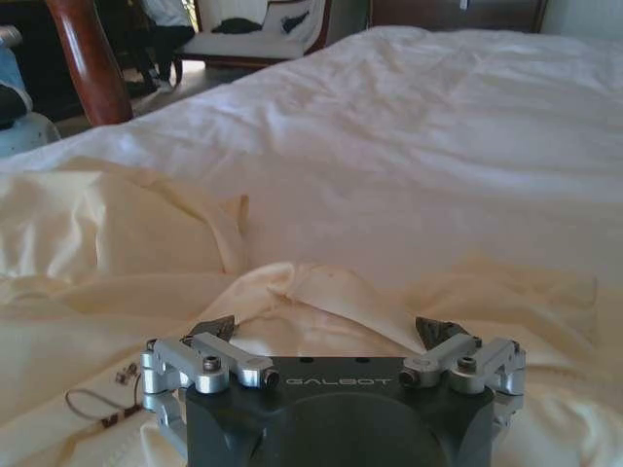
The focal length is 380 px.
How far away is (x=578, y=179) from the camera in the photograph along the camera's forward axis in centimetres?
42.8

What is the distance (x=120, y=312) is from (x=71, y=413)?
66 mm

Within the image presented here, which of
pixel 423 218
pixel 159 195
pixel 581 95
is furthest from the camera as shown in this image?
pixel 581 95

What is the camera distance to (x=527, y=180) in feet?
1.440

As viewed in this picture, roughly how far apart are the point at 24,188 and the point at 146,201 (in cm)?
11.2

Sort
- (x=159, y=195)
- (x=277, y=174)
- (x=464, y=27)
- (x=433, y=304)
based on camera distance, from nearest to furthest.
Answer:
(x=433, y=304), (x=159, y=195), (x=277, y=174), (x=464, y=27)

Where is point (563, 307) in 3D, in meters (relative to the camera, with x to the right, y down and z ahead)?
(0.167, 0.047, 0.245)

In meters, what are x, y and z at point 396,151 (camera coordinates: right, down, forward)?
(0.124, -0.117, 0.525)

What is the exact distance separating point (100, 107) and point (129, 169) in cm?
56.6

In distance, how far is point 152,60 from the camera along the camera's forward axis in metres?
3.573

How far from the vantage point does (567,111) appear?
610mm

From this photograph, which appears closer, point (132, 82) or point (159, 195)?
point (159, 195)

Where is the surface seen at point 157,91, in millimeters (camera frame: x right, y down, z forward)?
(-1381, -1339, 3513)

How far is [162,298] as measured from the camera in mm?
256

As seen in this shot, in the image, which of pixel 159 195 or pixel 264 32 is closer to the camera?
pixel 159 195

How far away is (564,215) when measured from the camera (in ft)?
1.237

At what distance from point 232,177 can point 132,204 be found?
0.196 meters

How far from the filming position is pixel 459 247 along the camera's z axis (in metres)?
0.349

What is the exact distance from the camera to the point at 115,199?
29.3 centimetres

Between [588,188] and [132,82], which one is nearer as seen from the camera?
[588,188]

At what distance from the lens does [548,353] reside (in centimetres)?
20.4

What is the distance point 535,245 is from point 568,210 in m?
0.077

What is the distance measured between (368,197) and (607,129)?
0.380m
